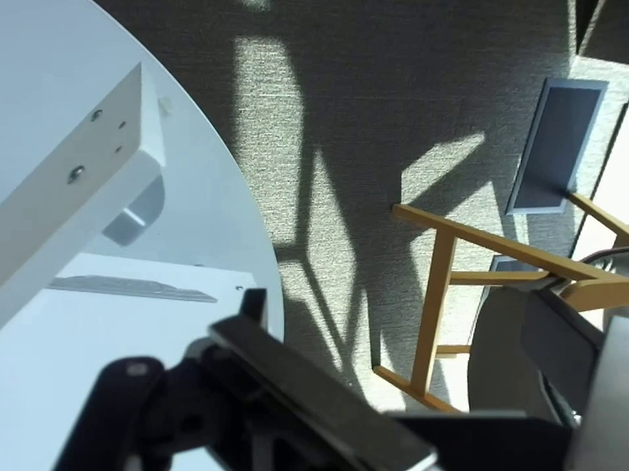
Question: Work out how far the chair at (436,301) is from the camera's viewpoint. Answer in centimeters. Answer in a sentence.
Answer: The estimated depth of the chair at (436,301) from the camera is 138 cm.

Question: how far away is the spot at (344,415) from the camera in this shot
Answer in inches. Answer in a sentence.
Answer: From the viewpoint of this photo, the spot at (344,415) is 3 in away.

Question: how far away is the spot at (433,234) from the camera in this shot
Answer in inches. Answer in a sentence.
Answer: The range from the camera to the spot at (433,234) is 58 in.

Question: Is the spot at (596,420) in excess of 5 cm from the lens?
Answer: Yes

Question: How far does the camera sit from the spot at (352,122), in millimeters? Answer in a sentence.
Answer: The spot at (352,122) sits 1252 mm from the camera.

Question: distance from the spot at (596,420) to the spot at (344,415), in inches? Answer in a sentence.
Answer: The actual distance between the spot at (596,420) and the spot at (344,415) is close to 2 in.

